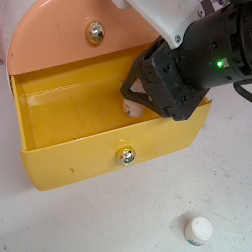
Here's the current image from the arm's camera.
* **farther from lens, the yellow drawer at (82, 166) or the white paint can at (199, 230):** The white paint can
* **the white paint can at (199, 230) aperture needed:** 1.6 inches
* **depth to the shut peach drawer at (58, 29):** 10.3 inches
